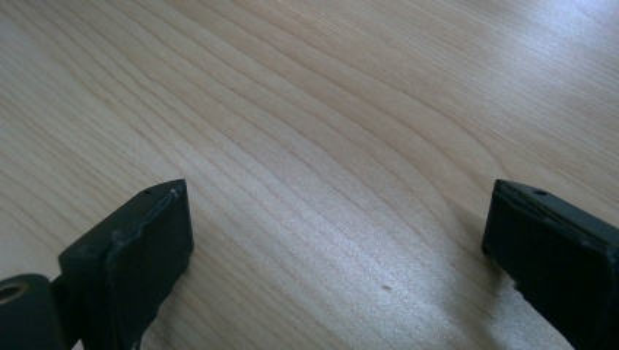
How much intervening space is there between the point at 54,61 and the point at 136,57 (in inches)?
1.38

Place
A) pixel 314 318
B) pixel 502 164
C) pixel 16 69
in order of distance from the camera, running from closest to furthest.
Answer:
pixel 314 318 < pixel 502 164 < pixel 16 69

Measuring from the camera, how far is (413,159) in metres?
0.113

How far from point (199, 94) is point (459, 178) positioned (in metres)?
0.103

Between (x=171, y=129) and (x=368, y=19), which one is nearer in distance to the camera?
(x=171, y=129)

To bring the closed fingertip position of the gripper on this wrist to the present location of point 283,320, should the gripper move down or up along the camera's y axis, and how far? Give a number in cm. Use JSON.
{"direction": "down", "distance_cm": 3.5}

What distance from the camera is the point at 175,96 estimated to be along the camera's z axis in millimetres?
127

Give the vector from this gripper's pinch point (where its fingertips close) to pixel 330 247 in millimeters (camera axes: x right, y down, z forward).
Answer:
(-2, 16, -14)

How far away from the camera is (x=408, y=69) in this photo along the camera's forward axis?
0.132 metres

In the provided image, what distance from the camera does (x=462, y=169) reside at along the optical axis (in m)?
0.111

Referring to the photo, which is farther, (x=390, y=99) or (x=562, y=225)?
(x=390, y=99)

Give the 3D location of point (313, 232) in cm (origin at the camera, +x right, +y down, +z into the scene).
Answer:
(0.1, 1.8, 10.1)

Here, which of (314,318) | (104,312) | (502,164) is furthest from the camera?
(502,164)

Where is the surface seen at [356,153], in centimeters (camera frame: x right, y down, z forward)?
(1.7, -0.7, 11.4)

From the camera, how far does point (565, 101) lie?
12.4 cm

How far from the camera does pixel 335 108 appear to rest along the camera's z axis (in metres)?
0.123

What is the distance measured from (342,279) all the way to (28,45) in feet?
0.551

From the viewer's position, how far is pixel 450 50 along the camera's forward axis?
137 millimetres

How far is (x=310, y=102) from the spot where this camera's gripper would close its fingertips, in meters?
0.038

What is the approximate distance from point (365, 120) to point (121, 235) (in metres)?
0.089

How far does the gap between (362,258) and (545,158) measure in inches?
3.01

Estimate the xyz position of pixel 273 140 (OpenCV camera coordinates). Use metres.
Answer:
(-0.013, -0.012, 0.117)

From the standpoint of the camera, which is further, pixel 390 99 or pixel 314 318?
pixel 390 99

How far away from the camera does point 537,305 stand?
0.068 meters

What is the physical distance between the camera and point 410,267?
9.6cm

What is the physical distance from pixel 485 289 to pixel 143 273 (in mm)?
91

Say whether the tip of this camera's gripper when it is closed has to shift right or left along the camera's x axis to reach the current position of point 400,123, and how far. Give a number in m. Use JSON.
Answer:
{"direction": "right", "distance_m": 0.026}
